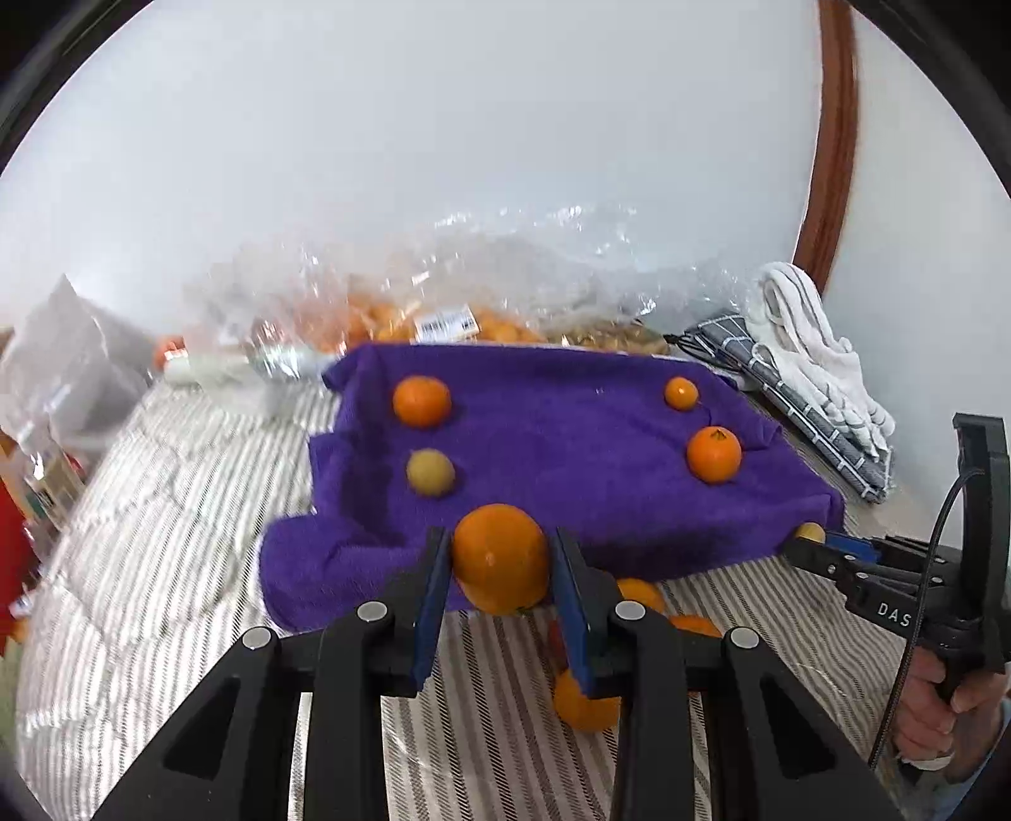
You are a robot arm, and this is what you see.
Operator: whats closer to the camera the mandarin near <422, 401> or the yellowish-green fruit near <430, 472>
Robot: the yellowish-green fruit
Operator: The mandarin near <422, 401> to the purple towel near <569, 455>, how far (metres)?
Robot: approximately 0.107 metres
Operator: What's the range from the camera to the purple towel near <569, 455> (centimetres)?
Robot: approximately 26.6 centimetres
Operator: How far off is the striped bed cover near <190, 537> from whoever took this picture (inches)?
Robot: approximately 6.6 inches
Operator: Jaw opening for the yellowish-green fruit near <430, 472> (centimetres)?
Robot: approximately 2.7 centimetres
